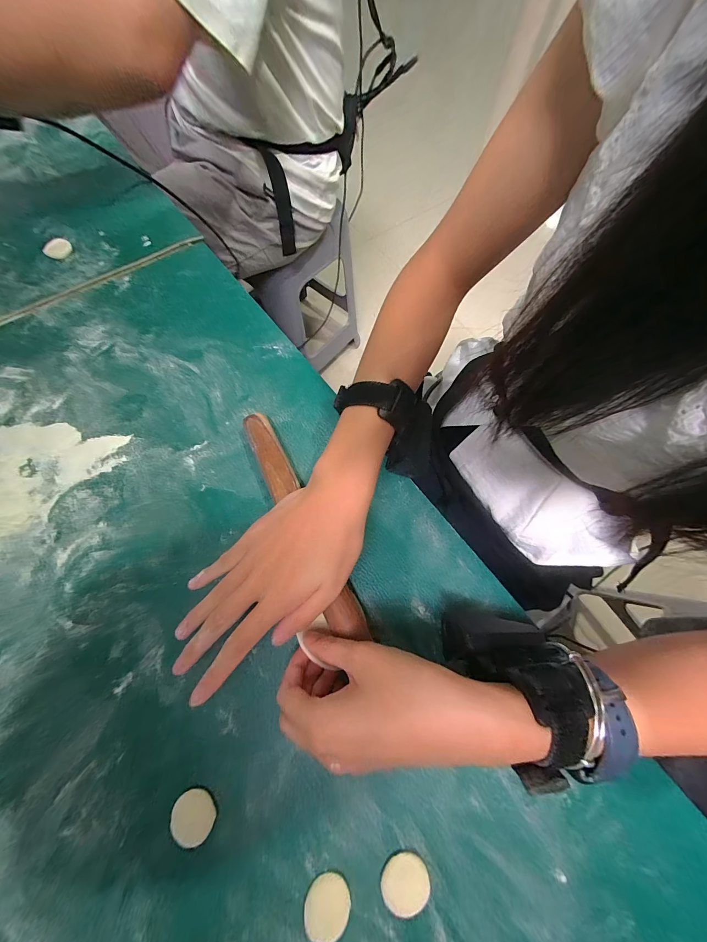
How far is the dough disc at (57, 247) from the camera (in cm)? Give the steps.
Edge pixels: (42, 249), (73, 249)
Actual size ~ 3.6 cm
Size in pixels = 73 - 42 = 31 px
Focal length ~ 320 px
Depth = focal length * actual size / size in pixels = 320 * 3.6 / 31 = 37.2 cm
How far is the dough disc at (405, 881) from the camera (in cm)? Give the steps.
Edge pixels: (405, 850), (405, 920)
Actual size ~ 4.5 cm
Size in pixels = 920 - 850 = 70 px
Depth = focal length * actual size / size in pixels = 320 * 4.5 / 70 = 20.6 cm
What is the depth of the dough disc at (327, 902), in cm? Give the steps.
Edge pixels: (327, 871), (327, 941)
Actual size ~ 4.4 cm
Size in pixels = 941 - 871 = 70 px
Depth = focal length * actual size / size in pixels = 320 * 4.4 / 70 = 20.1 cm
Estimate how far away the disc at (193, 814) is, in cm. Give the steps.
Edge pixels: (191, 787), (191, 849)
Actual size ~ 4.1 cm
Size in pixels = 849 - 787 = 62 px
Depth = focal length * actual size / size in pixels = 320 * 4.1 / 62 = 21.2 cm
